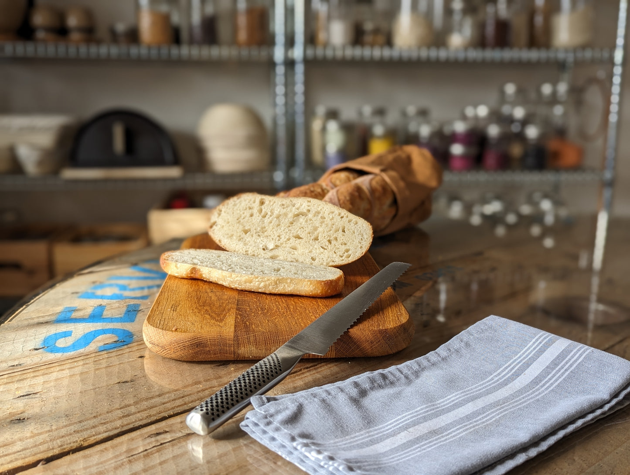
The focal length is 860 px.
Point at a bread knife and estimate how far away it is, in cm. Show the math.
Position in the image: (291, 353)
Endpoints: (192, 429), (409, 264)
Size in the image = sqrt((409 - 192)^2 + (429 - 264)^2) = 273 px
Real size ≈ 24.3 cm
Distance from the camera = focal length * real size / size in the image = 860 * 24.3 / 273 = 76.5 cm
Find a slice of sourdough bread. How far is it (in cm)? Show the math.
Position in the image: (253, 272)
Endpoints: (160, 259), (342, 284)
Size in the image = sqrt((342 - 160)^2 + (284 - 259)^2) = 184 px
Real size ≈ 19.8 cm
Distance from the camera = focal length * real size / size in the image = 860 * 19.8 / 184 = 92.5 cm
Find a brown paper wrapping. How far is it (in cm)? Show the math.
Position in the image: (402, 180)
Endpoints: (364, 156), (431, 202)
Size in the image = sqrt((431 - 364)^2 + (202 - 156)^2) = 81 px
Real size ≈ 11.5 cm
Distance from the camera = focal length * real size / size in the image = 860 * 11.5 / 81 = 122.1 cm
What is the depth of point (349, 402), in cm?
73.0
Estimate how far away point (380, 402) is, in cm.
73.3
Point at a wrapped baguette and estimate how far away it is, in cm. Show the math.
Position in the image: (380, 188)
Endpoints: (278, 194), (441, 181)
Size in the image = sqrt((441 - 278)^2 + (194 - 181)^2) = 164 px
Real size ≈ 22.3 cm
Distance from the camera = focal length * real size / size in the image = 860 * 22.3 / 164 = 116.9 cm
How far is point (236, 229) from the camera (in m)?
1.048
